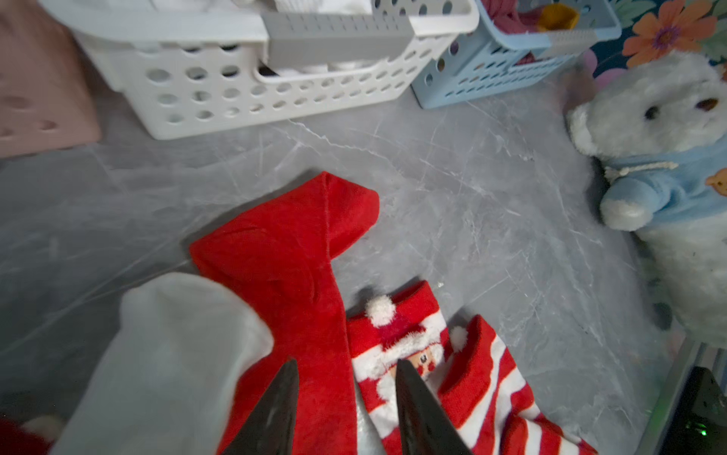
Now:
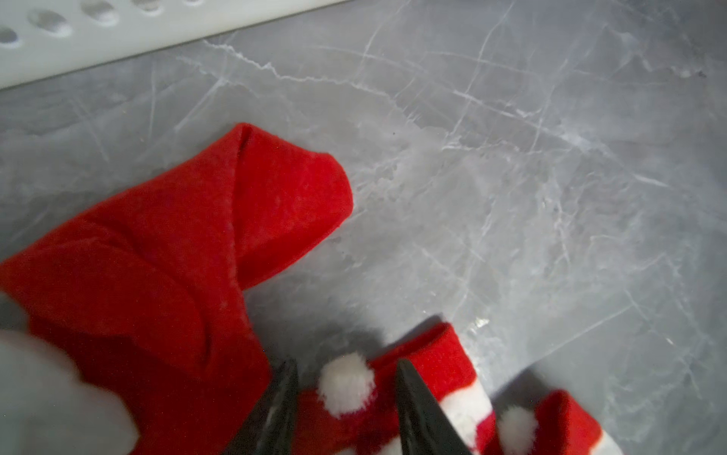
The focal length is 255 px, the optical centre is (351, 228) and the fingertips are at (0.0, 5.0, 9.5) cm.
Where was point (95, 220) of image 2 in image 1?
[251, 220]
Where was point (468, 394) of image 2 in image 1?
[436, 317]
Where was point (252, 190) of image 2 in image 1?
[332, 207]
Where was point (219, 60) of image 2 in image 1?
[297, 131]
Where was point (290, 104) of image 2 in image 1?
[337, 160]
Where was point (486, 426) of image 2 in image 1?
[444, 334]
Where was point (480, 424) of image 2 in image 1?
[441, 332]
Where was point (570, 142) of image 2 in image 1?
[476, 190]
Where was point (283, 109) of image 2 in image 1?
[333, 162]
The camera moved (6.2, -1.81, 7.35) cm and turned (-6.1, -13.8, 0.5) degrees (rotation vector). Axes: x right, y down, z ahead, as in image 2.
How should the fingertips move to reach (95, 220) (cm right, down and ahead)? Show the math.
In image 1: (251, 220)
Lens distortion: small
Without the rotation = (251, 220) rotated by (6.1, 13.8, -0.5) degrees = (316, 194)
Disparity in x = 316 - 95 = 221 px
Pixels from centre = 316 - 351 = -35 px
Depth = (focal length * move right - pixels from centre * move ahead) / disparity = (255 * 6.2 - (-35) * 7.35) / 221 = (1581 - (-257.25)) / 221 = 1838.25 / 221 = 8.3 cm
Right of the camera = (x - centre x) * depth / focal length = (95 - 351) * 8.3 / 255 = -8.3 cm
Down from the camera = (y - centre y) * depth / focal length = (220 - 228) * 8.3 / 255 = -0.3 cm
Offset = (right, down, depth) - fingertips = (-8.3, -0.3, 8.3) - (0.0, 5.0, 9.5) = (-8.3, -5.3, -1.2) cm
Between the fingers? no
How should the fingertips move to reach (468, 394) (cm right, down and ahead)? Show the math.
In image 1: (436, 317)
Lens distortion: small
Without the rotation = (436, 317) rotated by (6.1, 13.8, -0.5) degrees = (508, 295)
Disparity in y = 295 - 394 = -99 px
Pixels from centre = 295 - 228 = 67 px
Depth = (focal length * move down - pixels from centre * move ahead) / disparity = (255 * (-1.81) - 67 * 7.35) / (-99) = (-461.55 - 492.45) / (-99) = -954 / (-99) = 9.6 cm
Right of the camera ~ 4.5 cm
Down from the camera ~ 5.9 cm
Offset = (right, down, depth) - fingertips = (4.5, 5.9, 9.6) - (0.0, 5.0, 9.5) = (4.5, 0.9, 0.1) cm
Between the fingers? maybe
